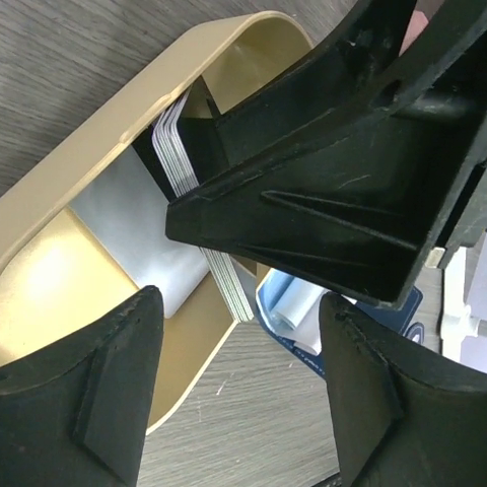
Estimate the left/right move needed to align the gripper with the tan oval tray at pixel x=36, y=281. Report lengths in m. left by 0.079 m
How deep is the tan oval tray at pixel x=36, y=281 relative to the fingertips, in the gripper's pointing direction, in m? 0.016 m
